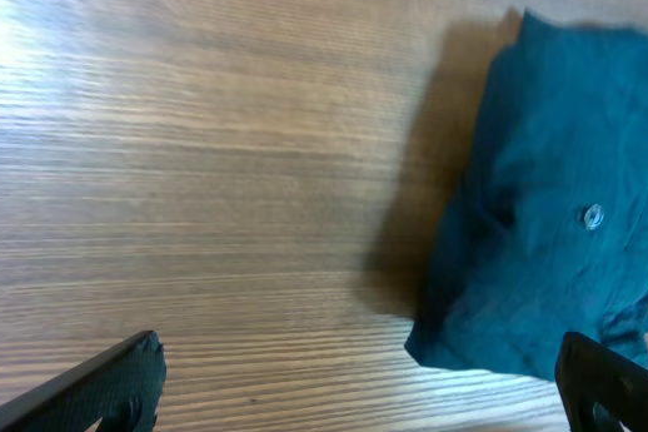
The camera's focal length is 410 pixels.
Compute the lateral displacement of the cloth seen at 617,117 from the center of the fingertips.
Right: 16 cm
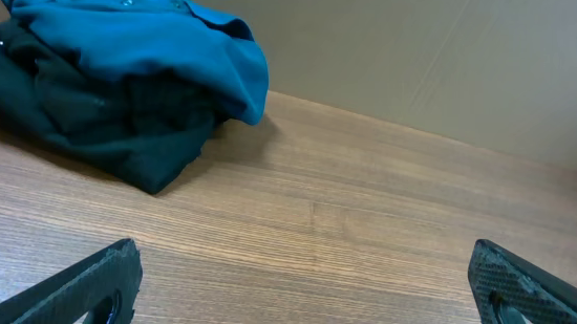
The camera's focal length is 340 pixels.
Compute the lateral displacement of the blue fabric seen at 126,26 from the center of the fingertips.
Left: 17 cm
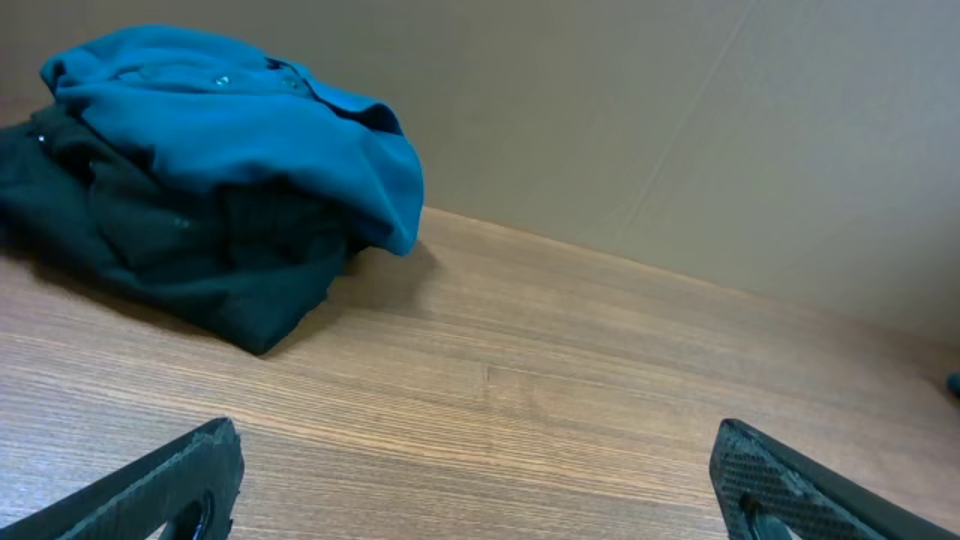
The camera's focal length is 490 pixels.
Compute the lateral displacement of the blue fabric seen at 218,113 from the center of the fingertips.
Left: 17 cm
